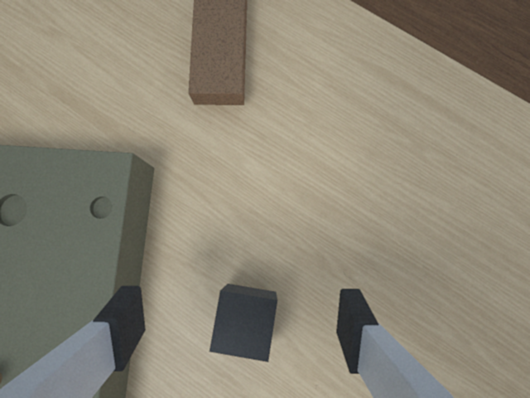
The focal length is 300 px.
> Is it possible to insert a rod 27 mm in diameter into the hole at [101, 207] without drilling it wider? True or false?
false
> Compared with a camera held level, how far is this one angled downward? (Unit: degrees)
81
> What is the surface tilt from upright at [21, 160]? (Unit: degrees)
90
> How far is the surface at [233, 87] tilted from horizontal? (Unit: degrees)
0
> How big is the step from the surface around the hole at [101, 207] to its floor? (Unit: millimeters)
4
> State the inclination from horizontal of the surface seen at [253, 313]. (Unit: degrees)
0
